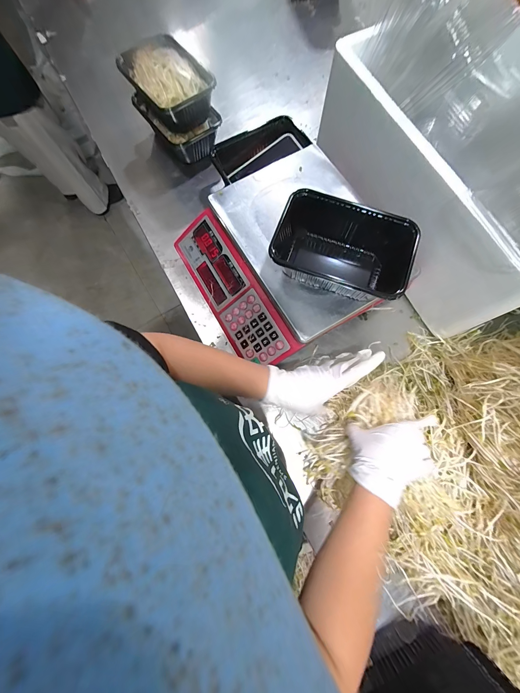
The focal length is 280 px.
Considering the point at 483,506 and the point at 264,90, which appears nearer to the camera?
the point at 483,506

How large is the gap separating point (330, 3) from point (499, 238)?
872 millimetres

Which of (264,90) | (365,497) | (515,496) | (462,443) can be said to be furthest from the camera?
(264,90)

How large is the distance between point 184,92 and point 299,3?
52.1cm

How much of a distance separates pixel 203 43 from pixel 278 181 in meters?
0.53

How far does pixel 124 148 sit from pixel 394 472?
0.81 m

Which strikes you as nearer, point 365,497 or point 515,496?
point 365,497

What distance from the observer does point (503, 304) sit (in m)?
0.36

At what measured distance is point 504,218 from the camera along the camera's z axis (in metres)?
0.42

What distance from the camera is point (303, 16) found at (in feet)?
2.36

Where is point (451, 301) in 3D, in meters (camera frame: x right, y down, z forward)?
(0.297, -0.069, 0.431)

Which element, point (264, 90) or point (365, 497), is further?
point (264, 90)

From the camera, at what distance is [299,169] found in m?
0.47

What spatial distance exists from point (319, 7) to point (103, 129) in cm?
64.4

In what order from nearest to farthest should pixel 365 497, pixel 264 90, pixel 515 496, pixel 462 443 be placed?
pixel 365 497 < pixel 515 496 < pixel 462 443 < pixel 264 90

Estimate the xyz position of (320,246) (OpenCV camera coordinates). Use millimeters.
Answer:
(95, -158, 437)

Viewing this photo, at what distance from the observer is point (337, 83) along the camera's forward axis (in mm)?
435

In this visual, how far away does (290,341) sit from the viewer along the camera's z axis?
43.2 centimetres

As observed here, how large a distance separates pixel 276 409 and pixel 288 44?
875 mm

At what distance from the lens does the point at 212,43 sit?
2.247 feet

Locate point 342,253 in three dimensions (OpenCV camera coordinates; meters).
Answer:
(0.130, -0.146, 0.438)

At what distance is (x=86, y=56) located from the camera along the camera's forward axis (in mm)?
749

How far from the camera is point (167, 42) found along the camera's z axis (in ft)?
1.70
